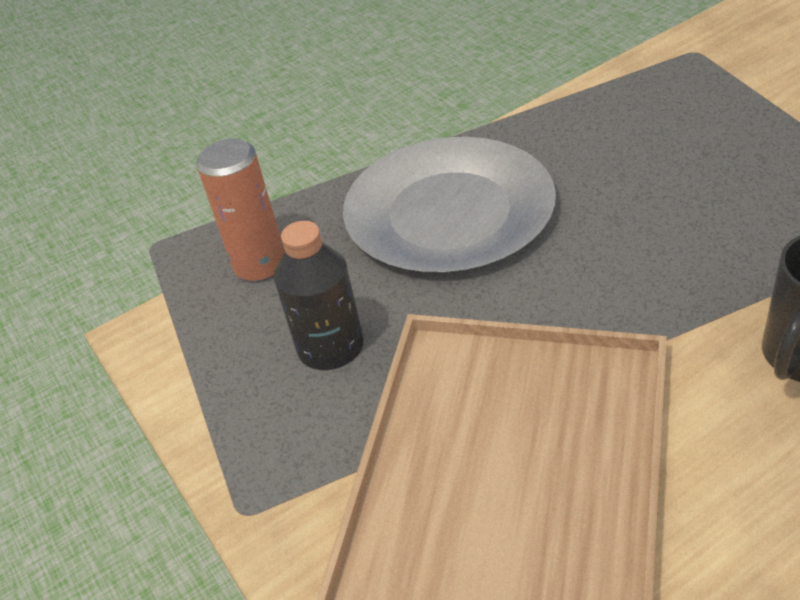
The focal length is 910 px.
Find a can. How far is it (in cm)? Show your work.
Position in the image: (241, 207)
Edge pixels: (220, 140), (265, 278)
Size in pixels = sqrt((265 - 220)**2 + (278 - 140)**2) = 145 px
Real size ~ 13.8 cm
Distance from the camera = focal length * real size / size in pixels = 910 * 13.8 / 145 = 86.6 cm
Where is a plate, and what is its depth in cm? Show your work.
Position in the image: (449, 204)
Edge pixels: (344, 204), (554, 204)
Size in pixels = 554 - 344 = 210 px
Real size ~ 20.8 cm
Distance from the camera = focal length * real size / size in pixels = 910 * 20.8 / 210 = 90.1 cm
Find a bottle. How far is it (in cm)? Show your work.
Position in the image: (317, 299)
Edge pixels: (282, 303), (351, 286)
Size in pixels = sqrt((351 - 282)**2 + (303 - 286)**2) = 71 px
Real size ~ 5.7 cm
Distance from the camera = focal length * real size / size in pixels = 910 * 5.7 / 71 = 73.1 cm
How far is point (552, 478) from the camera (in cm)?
67.4
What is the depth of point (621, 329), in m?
0.773
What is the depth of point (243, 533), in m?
0.679
